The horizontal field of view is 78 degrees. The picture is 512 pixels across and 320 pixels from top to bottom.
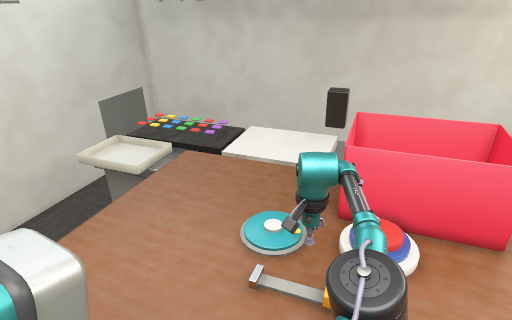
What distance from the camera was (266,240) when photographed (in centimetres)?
91.2

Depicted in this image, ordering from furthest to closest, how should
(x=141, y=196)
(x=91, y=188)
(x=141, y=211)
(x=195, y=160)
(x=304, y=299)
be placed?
1. (x=91, y=188)
2. (x=195, y=160)
3. (x=141, y=196)
4. (x=141, y=211)
5. (x=304, y=299)

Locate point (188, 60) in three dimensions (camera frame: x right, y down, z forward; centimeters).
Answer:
(-73.0, -107.7, 343.7)

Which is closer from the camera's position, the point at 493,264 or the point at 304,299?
the point at 304,299

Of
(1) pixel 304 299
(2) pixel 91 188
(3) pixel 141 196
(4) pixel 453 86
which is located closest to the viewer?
(1) pixel 304 299

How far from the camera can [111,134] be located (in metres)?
3.321

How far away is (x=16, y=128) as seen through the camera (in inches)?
95.95

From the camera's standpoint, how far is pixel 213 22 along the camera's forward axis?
10.353ft

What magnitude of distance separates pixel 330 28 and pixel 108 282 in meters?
2.665

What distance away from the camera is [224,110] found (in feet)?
11.593

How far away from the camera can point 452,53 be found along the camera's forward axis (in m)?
2.534

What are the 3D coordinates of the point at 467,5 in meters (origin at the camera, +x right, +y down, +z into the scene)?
(1.581, -1.155, 2.374)

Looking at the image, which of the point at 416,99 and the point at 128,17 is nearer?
the point at 416,99

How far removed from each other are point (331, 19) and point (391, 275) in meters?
2.788

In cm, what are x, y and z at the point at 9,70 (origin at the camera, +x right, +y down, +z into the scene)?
(-181.1, -65.7, 233.4)

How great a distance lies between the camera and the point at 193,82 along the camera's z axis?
3.530m

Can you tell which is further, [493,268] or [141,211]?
[141,211]

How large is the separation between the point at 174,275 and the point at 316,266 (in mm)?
376

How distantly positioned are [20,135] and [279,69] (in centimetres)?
226.7

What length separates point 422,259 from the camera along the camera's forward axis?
2.836 ft

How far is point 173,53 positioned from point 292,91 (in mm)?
1389

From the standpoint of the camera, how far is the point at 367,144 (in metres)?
1.236

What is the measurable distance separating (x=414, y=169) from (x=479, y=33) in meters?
2.226
